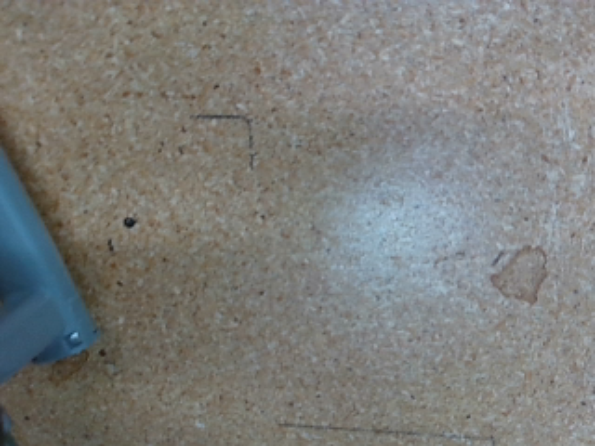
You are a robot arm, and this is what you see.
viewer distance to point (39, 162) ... 174 millimeters
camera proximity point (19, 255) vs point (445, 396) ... point (19, 255)
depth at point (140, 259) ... 182 millimeters
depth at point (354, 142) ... 163 millimeters
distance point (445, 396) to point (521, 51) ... 110 millimeters
